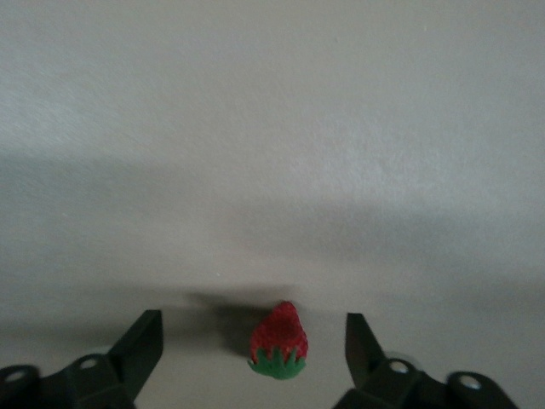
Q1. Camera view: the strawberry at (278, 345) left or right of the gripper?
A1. right

